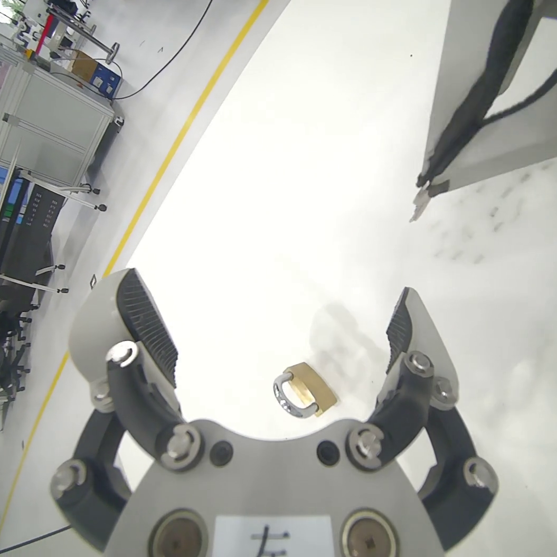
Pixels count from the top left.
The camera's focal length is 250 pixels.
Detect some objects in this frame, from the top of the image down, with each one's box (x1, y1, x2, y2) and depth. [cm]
1. cardboard box: [71, 50, 99, 83]; 248.2 cm
2. blue box: [89, 63, 121, 99]; 263.0 cm
3. brass padlock: [273, 362, 337, 418]; 20.5 cm

